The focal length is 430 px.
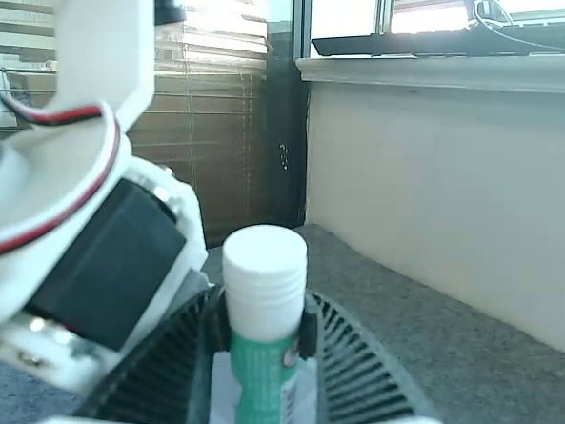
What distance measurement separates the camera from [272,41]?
625 millimetres

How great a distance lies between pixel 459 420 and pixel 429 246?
0.802 feet

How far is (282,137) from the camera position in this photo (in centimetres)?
68.3

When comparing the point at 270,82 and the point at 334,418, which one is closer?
the point at 334,418

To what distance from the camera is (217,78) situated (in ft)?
1.97

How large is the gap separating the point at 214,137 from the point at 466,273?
1.264 feet

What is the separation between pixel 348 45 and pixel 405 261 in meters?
0.29

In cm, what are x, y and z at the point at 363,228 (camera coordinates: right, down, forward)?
(12.1, 2.4, 63.9)

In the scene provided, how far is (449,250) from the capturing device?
52.2cm

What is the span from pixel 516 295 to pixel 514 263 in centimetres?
3.6

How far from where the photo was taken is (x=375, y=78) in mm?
532

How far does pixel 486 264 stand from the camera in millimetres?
484

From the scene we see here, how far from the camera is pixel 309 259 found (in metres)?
0.62

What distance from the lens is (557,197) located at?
408mm

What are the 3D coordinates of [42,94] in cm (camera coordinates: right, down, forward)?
(-27.8, -13.6, 50.4)

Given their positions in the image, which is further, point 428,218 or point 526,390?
point 428,218

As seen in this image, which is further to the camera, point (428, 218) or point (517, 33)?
point (428, 218)

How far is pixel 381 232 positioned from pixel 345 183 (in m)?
0.10

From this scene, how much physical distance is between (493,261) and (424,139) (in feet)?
0.53

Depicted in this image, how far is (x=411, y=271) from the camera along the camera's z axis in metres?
0.58

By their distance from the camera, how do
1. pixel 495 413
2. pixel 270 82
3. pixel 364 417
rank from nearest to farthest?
pixel 364 417, pixel 495 413, pixel 270 82

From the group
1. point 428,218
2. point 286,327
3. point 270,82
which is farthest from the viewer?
point 270,82

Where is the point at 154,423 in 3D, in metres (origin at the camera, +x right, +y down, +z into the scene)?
(-0.023, 0.038, 0.078)
